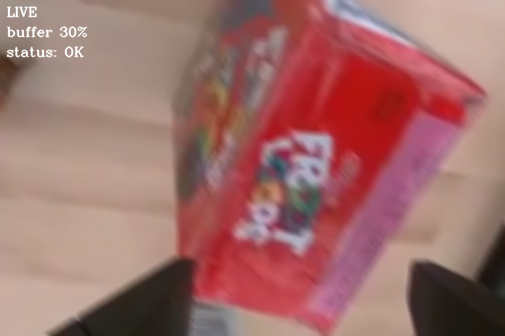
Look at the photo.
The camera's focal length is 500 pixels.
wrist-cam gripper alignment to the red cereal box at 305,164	left by 0.1 inches, up by 1.0 inches
